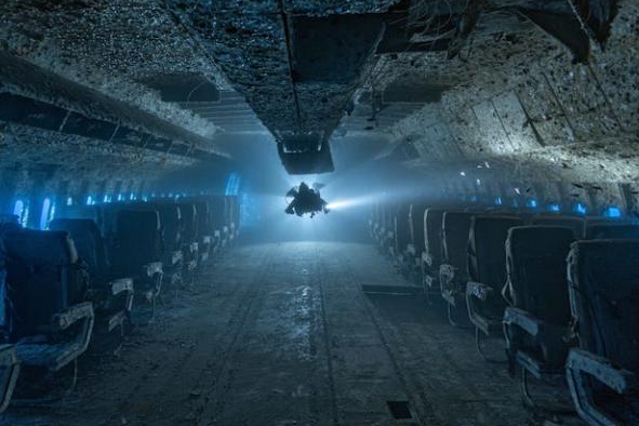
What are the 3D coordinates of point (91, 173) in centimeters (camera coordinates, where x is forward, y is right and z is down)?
(789, -492, -85)

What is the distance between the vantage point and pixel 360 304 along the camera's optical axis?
7.64 meters

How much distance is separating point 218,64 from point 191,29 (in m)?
0.52

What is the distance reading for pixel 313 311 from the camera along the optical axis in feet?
23.3

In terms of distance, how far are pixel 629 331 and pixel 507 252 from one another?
1162mm

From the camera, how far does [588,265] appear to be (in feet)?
11.3

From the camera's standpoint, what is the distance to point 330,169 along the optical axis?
6.75 meters

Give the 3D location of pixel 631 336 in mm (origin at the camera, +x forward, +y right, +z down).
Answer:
(3413, 2571, 1024)

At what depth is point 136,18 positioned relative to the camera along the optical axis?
11.0ft

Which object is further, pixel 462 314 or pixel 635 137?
pixel 462 314

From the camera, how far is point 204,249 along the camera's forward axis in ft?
32.5

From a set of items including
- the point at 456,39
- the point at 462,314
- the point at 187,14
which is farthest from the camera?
the point at 462,314

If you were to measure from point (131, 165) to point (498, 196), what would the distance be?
377 inches

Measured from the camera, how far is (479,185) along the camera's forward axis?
1183 centimetres

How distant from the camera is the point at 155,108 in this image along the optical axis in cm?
652

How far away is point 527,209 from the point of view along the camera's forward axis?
30.4ft

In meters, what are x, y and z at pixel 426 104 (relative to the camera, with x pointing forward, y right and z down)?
(7.31, 1.96, -2.04)

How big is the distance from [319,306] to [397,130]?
5135 mm

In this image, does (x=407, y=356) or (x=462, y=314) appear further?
(x=462, y=314)

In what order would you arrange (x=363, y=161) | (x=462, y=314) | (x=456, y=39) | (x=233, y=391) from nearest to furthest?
1. (x=456, y=39)
2. (x=233, y=391)
3. (x=462, y=314)
4. (x=363, y=161)

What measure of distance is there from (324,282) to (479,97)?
5.25 meters

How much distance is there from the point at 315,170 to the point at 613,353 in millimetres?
4361

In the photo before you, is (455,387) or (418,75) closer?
(455,387)
